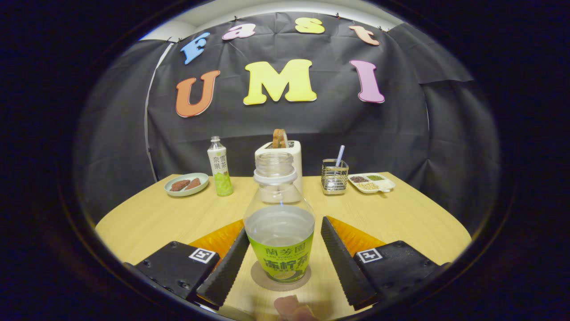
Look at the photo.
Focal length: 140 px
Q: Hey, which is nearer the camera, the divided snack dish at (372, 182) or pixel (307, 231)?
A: pixel (307, 231)
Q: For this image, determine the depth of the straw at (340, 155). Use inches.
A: 18.7 in
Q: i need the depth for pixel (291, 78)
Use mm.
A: 548 mm
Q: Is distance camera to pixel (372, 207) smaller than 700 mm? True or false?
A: true
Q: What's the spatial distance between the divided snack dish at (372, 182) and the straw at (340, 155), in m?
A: 0.164 m
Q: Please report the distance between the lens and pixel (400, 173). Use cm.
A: 62.5 cm
